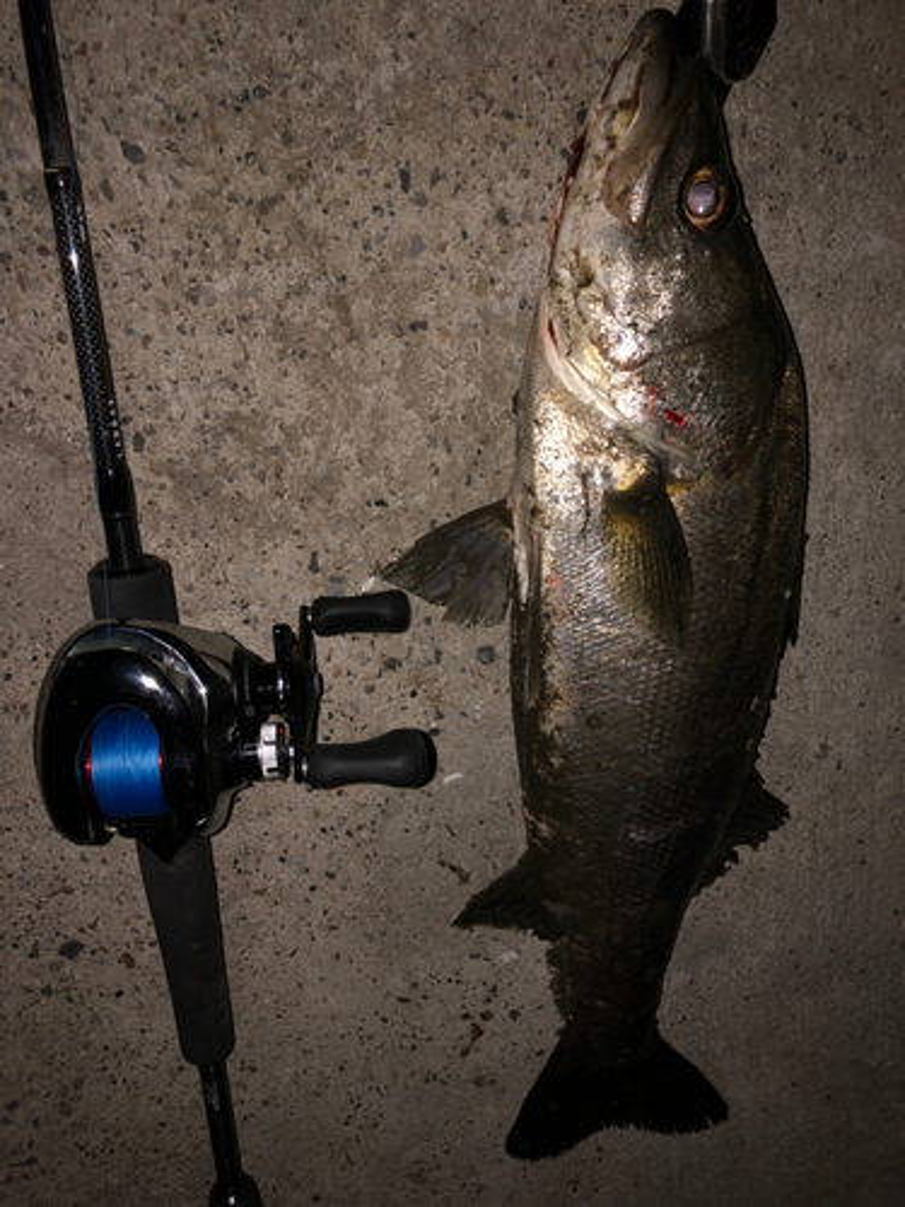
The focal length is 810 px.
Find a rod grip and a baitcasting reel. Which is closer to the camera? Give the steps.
Rod grip: at (191, 947), depth ≈ 28.7 cm
Baitcasting reel: at (201, 722), depth ≈ 22.6 cm
Depths: 22.6 < 28.7
Answer: baitcasting reel
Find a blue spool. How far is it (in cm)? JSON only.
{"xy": [124, 766], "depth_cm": 22.5}
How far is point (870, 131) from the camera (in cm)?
31.1
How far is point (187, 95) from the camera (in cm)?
27.7
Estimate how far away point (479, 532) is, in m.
0.29
